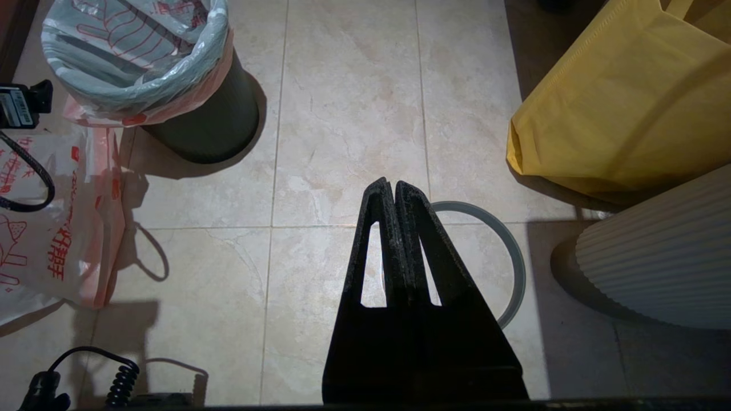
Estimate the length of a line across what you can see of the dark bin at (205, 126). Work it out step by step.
Physical span ≈ 18.5 cm
Opposite edges: (175, 152), (252, 88)
Span in the image = √((252 − 175)² + (152 − 88)²) = 100 px
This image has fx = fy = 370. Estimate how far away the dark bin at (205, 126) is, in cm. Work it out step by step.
Depth = focal length × physical span / span in the image = 370 × 18.5 / 100 = 68.5 cm
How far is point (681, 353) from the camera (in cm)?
62.6
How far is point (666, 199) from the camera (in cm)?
43.6
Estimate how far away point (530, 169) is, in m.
0.664
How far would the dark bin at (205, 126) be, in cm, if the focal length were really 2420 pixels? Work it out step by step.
Depth = focal length × physical span / span in the image = 2420 × 18.5 / 100 = 447.7 cm
